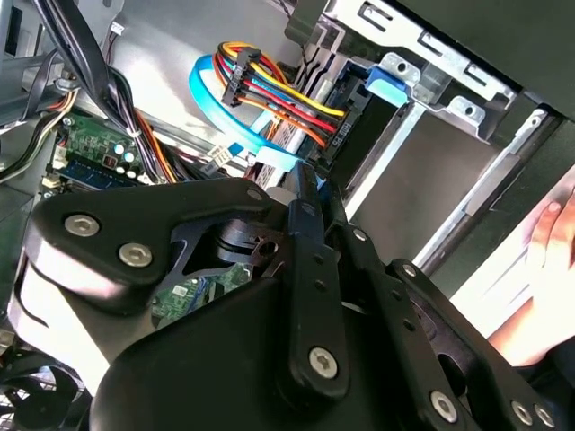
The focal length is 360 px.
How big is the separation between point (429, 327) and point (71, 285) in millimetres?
92

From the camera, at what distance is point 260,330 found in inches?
2.91

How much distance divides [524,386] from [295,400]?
6.4 cm

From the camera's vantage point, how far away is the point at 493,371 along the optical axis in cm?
8.7

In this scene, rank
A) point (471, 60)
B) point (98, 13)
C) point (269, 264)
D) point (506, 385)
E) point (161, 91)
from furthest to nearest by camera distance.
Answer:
point (161, 91)
point (98, 13)
point (471, 60)
point (269, 264)
point (506, 385)

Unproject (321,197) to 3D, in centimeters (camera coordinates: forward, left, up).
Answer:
(14.3, -1.4, 0.6)

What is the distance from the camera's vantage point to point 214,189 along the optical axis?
10.4 cm

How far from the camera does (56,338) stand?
72 mm

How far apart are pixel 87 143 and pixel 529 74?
0.30 meters

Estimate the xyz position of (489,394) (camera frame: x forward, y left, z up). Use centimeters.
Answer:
(8.2, -4.7, -4.2)

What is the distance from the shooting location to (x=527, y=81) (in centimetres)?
13.0

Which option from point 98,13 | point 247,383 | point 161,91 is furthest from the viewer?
point 161,91

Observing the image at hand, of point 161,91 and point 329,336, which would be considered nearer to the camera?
point 329,336

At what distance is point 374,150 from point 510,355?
0.47m

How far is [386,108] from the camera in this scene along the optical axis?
15.3 centimetres

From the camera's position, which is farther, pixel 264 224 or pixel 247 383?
pixel 264 224

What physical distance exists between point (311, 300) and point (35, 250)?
0.182ft

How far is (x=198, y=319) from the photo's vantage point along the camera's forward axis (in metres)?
0.07

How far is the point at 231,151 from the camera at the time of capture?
0.861ft

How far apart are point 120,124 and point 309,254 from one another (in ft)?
0.63

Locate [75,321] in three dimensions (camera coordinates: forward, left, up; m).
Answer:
(0.065, 0.039, -0.020)

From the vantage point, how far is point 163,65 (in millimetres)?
280
